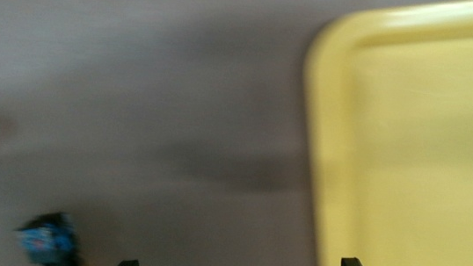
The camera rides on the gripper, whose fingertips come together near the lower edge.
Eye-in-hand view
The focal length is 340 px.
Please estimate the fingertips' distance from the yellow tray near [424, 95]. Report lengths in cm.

around 17.0 cm

